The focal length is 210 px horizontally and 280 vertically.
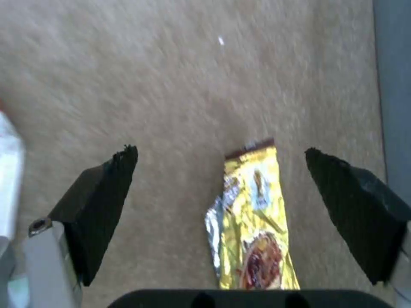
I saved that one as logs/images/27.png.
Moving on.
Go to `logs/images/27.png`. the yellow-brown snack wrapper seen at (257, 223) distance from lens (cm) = 18.2
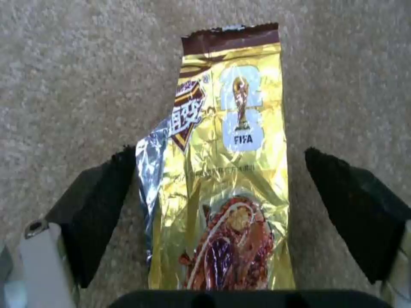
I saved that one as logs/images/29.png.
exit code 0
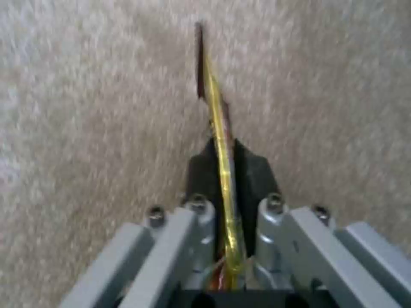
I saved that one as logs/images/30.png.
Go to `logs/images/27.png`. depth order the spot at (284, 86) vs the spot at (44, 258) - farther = spot at (284, 86)
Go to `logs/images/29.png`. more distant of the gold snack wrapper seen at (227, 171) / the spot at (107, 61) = spot at (107, 61)
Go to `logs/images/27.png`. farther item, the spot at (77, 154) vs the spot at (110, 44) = spot at (110, 44)
